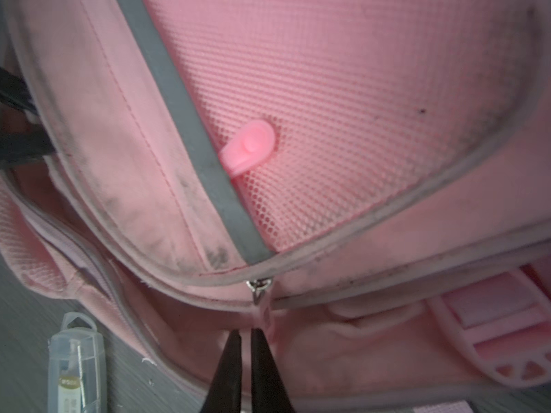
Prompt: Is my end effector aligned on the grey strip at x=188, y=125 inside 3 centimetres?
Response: No.

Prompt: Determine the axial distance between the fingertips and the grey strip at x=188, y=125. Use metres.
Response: Approx. 0.03 metres.

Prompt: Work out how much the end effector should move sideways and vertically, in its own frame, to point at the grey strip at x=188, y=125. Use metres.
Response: Left by 0.02 metres, up by 0.07 metres.

